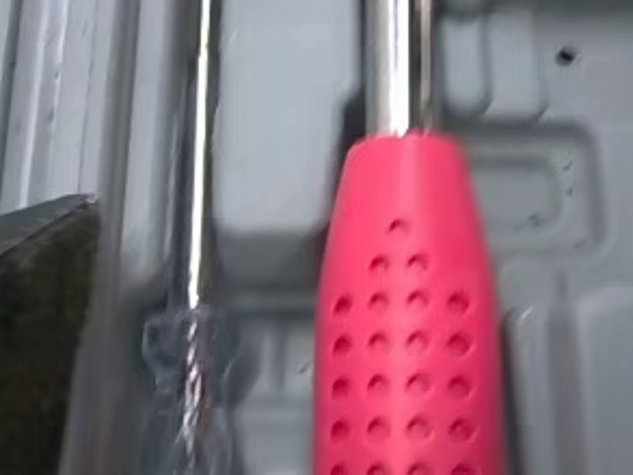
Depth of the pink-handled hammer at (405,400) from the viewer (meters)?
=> 0.099 meters.
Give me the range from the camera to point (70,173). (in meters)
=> Point (70,173) sits about 0.115 meters away.
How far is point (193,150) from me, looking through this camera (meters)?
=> Around 0.119 meters.
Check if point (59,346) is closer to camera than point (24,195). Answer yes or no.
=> Yes
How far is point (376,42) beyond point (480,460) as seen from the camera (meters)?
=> 0.021 meters, approximately.
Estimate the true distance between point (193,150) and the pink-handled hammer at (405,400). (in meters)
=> Straight line: 0.046 meters.
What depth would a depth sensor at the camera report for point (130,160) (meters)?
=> Roughly 0.119 meters.
